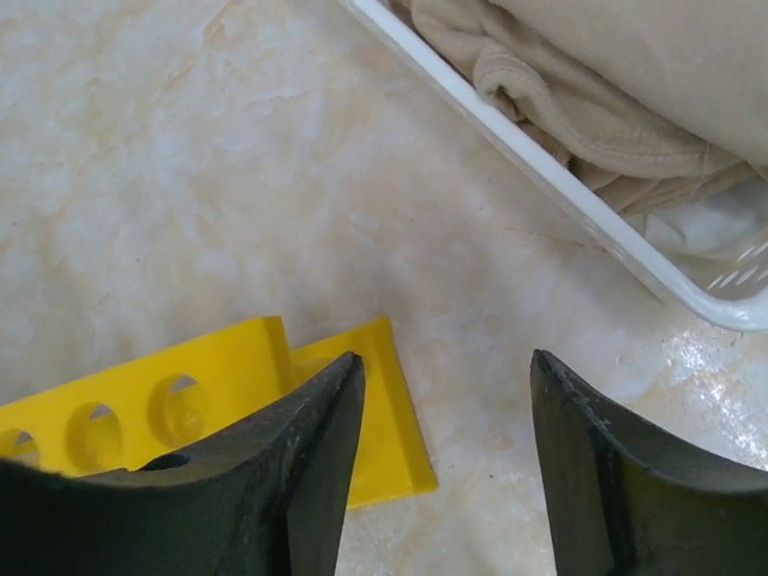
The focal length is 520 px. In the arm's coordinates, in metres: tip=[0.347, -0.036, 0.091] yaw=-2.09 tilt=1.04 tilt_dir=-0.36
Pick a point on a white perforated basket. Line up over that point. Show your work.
White perforated basket: at (751, 293)
Where the gripper would land: (495, 366)
Error right in the picture ≈ 0.080 m
Error up in the picture ≈ 0.018 m
Picture right, in the arm's axes = (cos(yaw), sin(yaw)) = (cos(-2.09), sin(-2.09)) = (-0.496, -0.868)
Picture up, in the arm's axes = (-sin(yaw), cos(yaw)) = (0.868, -0.496)
Move = error right * picture right + error up * picture up = 0.080 * (-0.496, -0.868) + 0.018 * (0.868, -0.496) = (-0.024, -0.078) m
New position = tip + move = (0.347, -0.036) + (-0.024, -0.078) = (0.323, -0.114) m
Distance to move = sqrt((-0.024)^2 + (-0.078)^2) = 0.082 m
Already lined up (within 0.02 m)? 0.082 >= 0.02, so no
